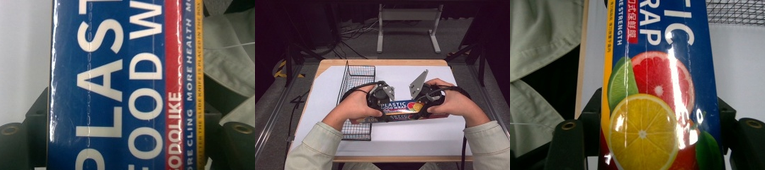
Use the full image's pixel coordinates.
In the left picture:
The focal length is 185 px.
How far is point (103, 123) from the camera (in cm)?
7.3
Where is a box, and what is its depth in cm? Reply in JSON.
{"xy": [121, 105], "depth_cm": 7.3}
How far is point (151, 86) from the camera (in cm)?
7.3
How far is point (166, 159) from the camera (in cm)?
7.0
